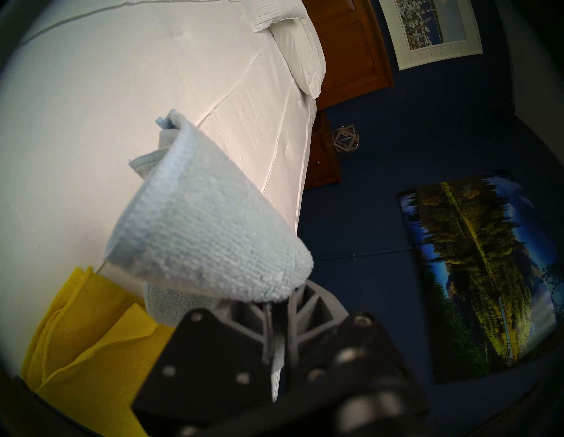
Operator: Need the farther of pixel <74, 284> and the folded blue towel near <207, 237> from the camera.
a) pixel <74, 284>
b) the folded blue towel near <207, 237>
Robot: a
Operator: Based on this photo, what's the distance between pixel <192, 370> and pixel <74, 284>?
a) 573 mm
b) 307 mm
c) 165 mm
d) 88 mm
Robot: c
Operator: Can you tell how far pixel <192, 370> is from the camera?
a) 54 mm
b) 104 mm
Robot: a
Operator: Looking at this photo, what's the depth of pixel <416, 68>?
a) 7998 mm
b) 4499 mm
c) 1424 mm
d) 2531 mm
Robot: c
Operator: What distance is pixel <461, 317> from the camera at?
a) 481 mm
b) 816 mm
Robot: b
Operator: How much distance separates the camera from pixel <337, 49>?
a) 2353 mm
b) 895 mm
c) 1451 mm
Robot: c
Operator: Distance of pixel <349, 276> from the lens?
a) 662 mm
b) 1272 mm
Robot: b
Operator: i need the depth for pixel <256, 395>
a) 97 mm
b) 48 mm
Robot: b
